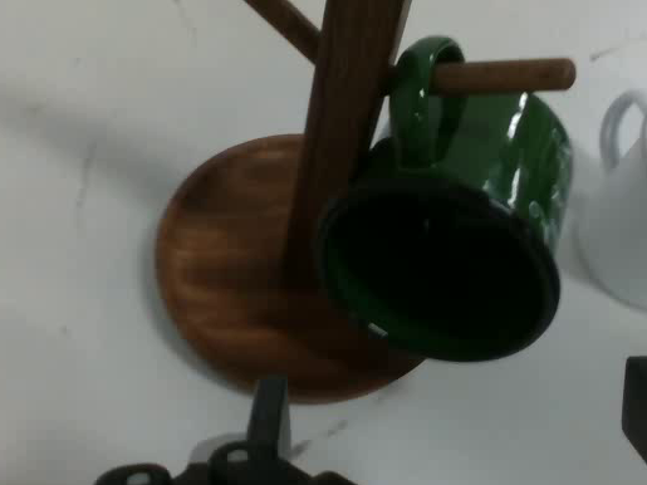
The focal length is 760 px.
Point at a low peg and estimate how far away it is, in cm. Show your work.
Position in the image: (499, 77)
Edge pixels: (432, 79), (575, 73)
Apparent size = sqrt((575 - 432)**2 + (79 - 73)**2) = 143 px
True size ~ 4.4 cm
Depth = focal length * true size / apparent size = 760 * 4.4 / 143 = 23.4 cm
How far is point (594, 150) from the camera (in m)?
0.45
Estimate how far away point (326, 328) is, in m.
0.36
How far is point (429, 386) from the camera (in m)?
0.36
